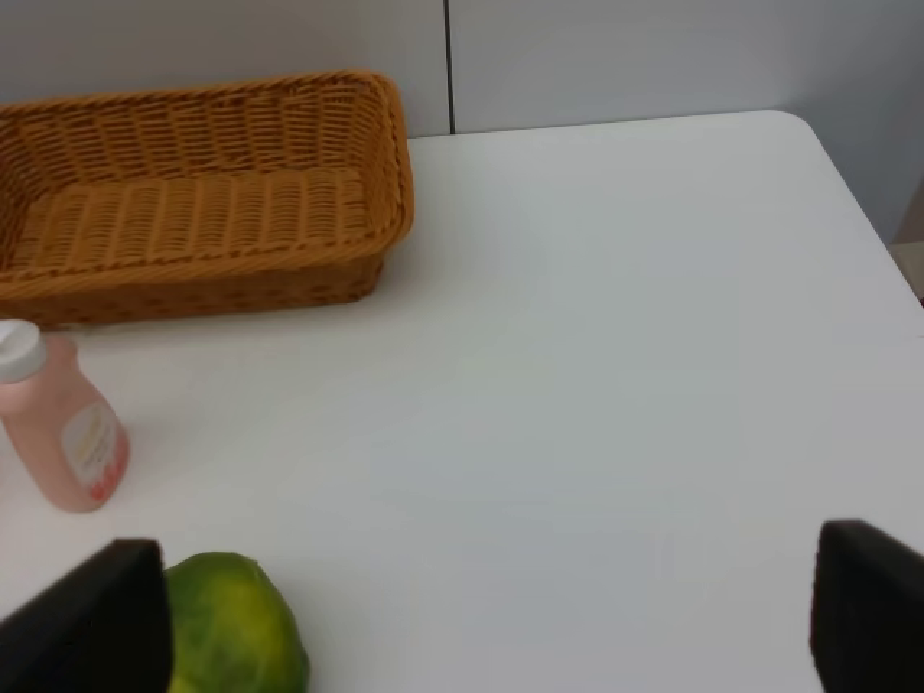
> up/down in my cam frame to face the green fruit
Down.
> How much farther forward along the gripper's axis is the pink white-capped bottle than the fingertips in centimeters?
About 26.6cm.
> Along the viewing direction, how far away is the green fruit in centimeters?
About 33.9cm.
> Which way to the pink white-capped bottle from the tool tip, left or right?
Left.
> how much left or right till im lined up with the green fruit
I need it in centimeters.
9.2cm to the left.
